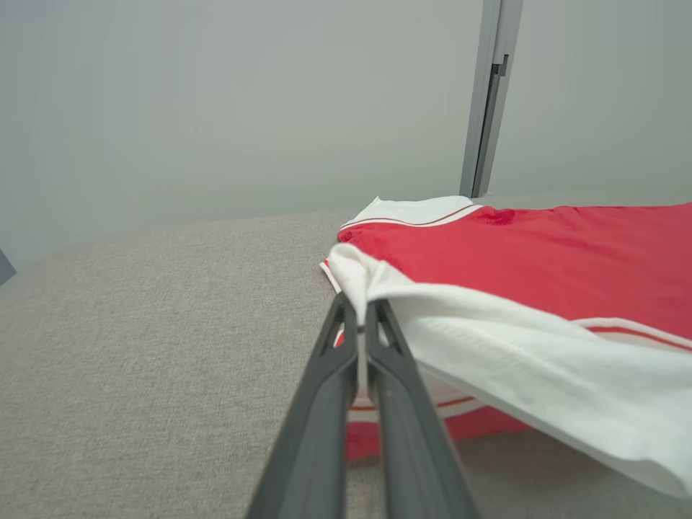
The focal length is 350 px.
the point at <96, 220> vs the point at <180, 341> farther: the point at <96, 220>
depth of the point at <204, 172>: 0.670 m
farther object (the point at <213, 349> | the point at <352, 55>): the point at <352, 55>
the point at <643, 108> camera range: 0.652 m
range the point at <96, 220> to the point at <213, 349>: 0.625 m
